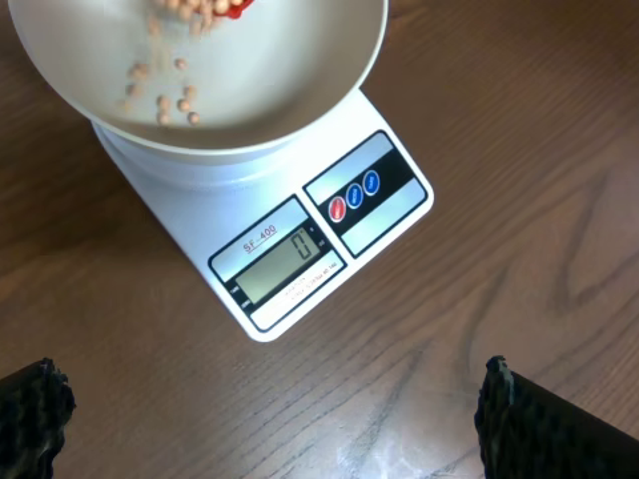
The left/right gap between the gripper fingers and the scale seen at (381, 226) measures 0.066m to the right.
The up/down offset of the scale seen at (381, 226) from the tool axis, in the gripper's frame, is 0.041m down.
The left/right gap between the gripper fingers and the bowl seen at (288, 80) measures 0.007m to the right.
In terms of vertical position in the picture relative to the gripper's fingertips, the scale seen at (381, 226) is further up.
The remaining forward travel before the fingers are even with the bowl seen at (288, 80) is 0.198m.
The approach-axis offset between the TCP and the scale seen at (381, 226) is 0.180m.
